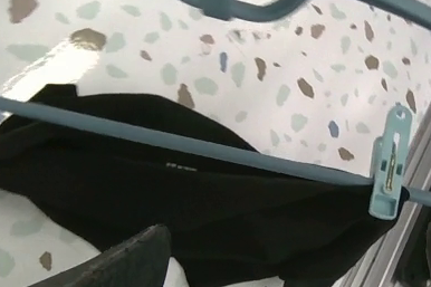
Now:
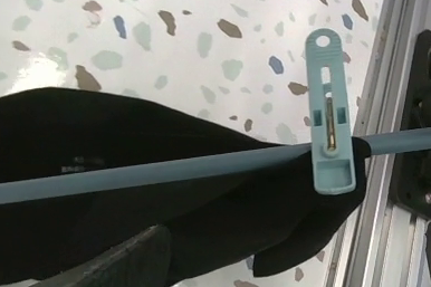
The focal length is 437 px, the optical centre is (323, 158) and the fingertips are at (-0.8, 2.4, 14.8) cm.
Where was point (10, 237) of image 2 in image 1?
[92, 211]
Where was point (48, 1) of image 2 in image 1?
[176, 26]
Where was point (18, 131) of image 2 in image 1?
[125, 124]
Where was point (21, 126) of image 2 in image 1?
[129, 121]
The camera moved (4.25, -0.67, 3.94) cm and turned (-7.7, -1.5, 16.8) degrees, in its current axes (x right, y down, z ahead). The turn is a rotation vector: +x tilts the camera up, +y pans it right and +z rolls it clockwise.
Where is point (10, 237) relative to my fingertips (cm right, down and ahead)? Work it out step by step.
Same point in image 1: (92, 211)
Lens distortion: small
Without the rotation = (92, 211) rotated by (7.7, 1.5, -16.8) degrees = (126, 213)
Shift in x = 126 - 10 = 116 px
Pixels from centre = 126 - 323 = -197 px
Depth = (focal length * move right - pixels from centre * move ahead) / shift = (437 * 4.25 - (-197) * 3.94) / 116 = (1857.25 - (-776.18)) / 116 = 2633.43 / 116 = 22.7 cm
Right of the camera ≈ -16.5 cm
Down from the camera ≈ 4.2 cm
From the fingertips = (right, down, depth) - fingertips = (-16.5, 4.2, 22.7) - (-0.8, 2.4, 14.8) = (-15.7, 1.8, 7.9) cm
Between the fingers? no
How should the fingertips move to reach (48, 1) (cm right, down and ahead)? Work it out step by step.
Same point in image 1: (176, 26)
Lens distortion: small
Without the rotation = (176, 26) rotated by (7.7, 1.5, -16.8) degrees = (141, 11)
Shift in x = 141 - 48 = 93 px
Pixels from centre = 141 - 323 = -182 px
Depth = (focal length * move right - pixels from centre * move ahead) / shift = (437 * 4.25 - (-182) * 3.94) / 93 = (1857.25 - (-717.08)) / 93 = 2574.33 / 93 = 27.7 cm
Right of the camera ≈ -17.7 cm
Down from the camera ≈ -10.1 cm
From the fingertips = (right, down, depth) - fingertips = (-17.7, -10.1, 27.7) - (-0.8, 2.4, 14.8) = (-16.9, -12.5, 12.9) cm
Between the fingers? no
